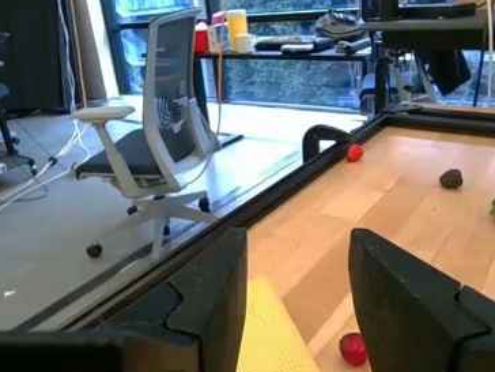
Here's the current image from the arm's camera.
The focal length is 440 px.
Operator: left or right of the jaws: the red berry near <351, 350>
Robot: Right, no doubt.
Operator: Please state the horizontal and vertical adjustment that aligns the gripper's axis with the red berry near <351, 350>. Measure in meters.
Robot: It's 0.053 meters right and 0.170 meters down in the gripper's frame.
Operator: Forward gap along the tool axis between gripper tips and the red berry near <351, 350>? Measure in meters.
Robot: Approx. 0.152 meters.
